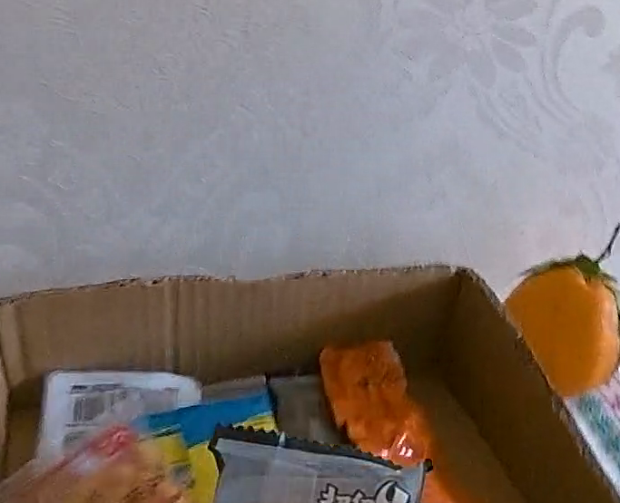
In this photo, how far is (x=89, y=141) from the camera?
1.084ft

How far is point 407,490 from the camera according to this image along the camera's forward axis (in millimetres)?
133

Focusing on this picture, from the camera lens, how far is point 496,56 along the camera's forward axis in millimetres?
366

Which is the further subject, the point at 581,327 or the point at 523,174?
the point at 523,174

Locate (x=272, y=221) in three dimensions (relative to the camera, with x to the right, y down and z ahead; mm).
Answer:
(-21, -17, 384)

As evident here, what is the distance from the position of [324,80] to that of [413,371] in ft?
0.55

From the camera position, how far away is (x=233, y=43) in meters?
0.33

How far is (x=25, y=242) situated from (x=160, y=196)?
78mm

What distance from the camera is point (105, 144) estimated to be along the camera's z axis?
0.33 m

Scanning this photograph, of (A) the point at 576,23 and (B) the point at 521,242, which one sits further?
(B) the point at 521,242

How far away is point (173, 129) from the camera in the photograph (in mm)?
340

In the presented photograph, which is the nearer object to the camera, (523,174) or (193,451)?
(193,451)

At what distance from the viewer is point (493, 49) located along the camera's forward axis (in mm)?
362

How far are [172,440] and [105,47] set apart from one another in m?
0.19

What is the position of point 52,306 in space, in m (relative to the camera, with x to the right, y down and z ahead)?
(-0.120, 0.023, 0.300)

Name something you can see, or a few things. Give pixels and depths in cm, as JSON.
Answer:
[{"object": "open cardboard box", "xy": [553, 415], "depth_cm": 27.8}]

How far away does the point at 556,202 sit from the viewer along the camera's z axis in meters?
0.43

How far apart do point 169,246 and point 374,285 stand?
0.12 m
